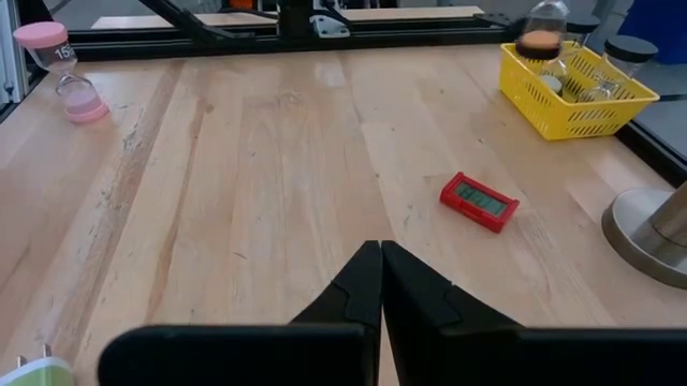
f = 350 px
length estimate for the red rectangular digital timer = 61mm.
